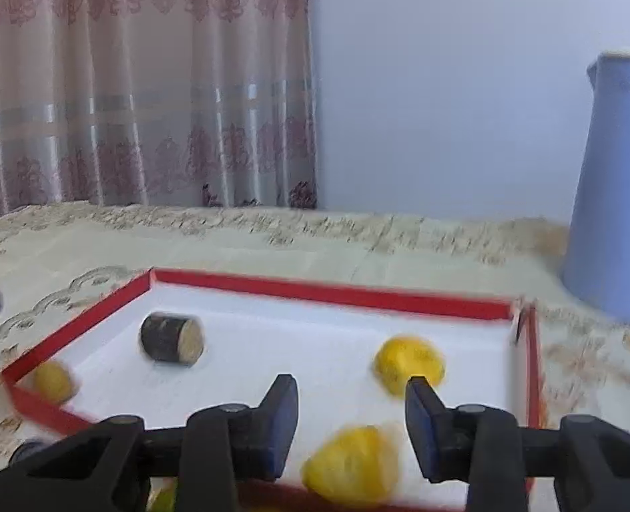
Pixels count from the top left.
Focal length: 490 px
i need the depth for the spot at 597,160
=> That's 0.385 m.
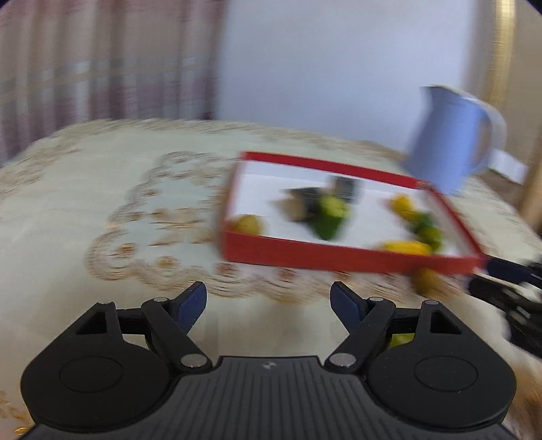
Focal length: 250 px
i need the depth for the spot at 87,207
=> That's 0.249 m.
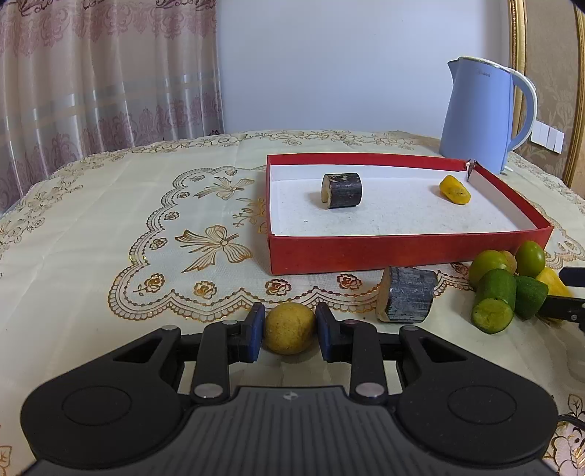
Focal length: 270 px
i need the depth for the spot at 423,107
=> That's 1.028 m.
